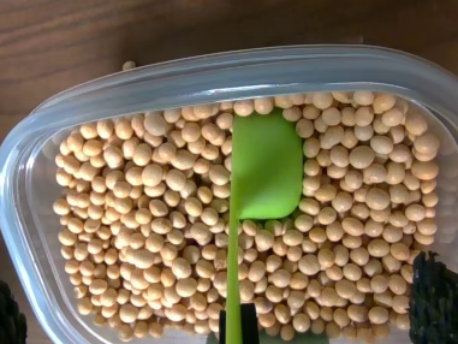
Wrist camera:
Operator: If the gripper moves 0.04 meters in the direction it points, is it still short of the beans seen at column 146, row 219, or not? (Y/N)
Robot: Y.
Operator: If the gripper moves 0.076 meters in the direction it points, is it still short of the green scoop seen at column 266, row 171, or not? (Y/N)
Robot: N.
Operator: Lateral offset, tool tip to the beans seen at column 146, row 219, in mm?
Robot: 21 millimeters to the left.
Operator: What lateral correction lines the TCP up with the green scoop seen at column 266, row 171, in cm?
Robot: 2.1 centimeters to the right.
